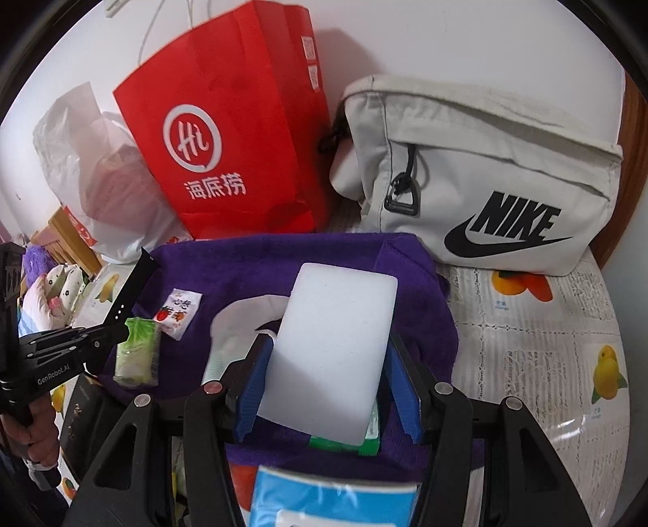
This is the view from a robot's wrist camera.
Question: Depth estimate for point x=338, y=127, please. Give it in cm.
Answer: About 25.3cm from the camera.

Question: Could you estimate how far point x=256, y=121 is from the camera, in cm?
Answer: The camera is 18.5cm from point x=256, y=121.

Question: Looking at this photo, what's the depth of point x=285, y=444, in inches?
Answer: The camera is 6.1in from point x=285, y=444.

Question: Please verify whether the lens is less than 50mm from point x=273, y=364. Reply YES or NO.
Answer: NO

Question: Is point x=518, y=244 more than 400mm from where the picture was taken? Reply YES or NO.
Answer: NO

